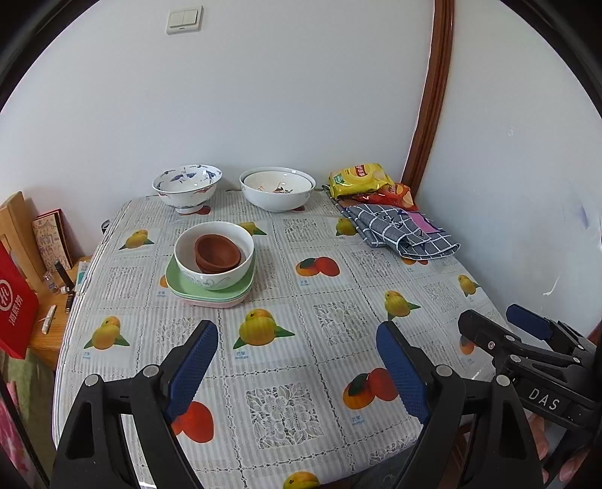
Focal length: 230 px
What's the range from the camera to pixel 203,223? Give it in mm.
359 mm
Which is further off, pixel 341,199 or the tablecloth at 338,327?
pixel 341,199
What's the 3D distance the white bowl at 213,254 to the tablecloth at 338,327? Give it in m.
0.22 m
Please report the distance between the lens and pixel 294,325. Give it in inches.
13 in
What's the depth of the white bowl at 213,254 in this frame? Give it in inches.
14 in
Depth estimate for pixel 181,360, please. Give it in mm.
81 mm
